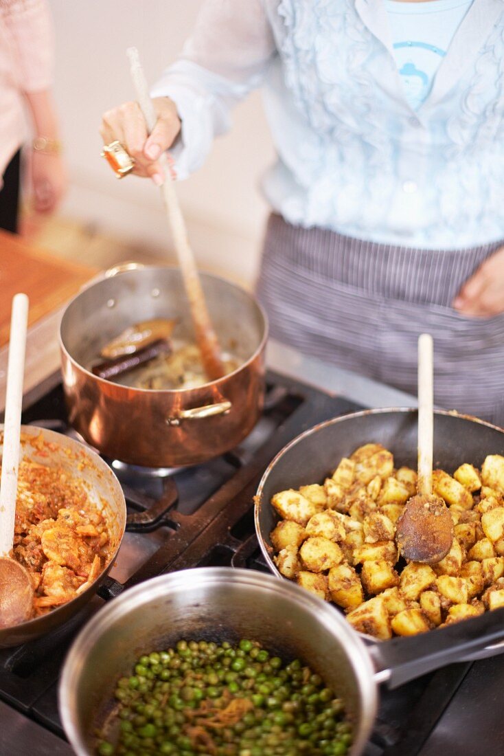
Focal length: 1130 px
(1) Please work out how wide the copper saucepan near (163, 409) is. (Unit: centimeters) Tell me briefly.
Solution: Side to side, the width of the copper saucepan near (163, 409) is about 21.4 cm.
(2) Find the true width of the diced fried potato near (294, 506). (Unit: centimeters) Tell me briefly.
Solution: The diced fried potato near (294, 506) is approximately 2.7 cm in width.
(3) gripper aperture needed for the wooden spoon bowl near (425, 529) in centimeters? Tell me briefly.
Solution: Side to side, the width of the wooden spoon bowl near (425, 529) is about 5.1 cm.
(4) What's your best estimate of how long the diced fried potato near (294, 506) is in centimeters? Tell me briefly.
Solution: Judging from the image, the diced fried potato near (294, 506) is about 4.4 cm long.
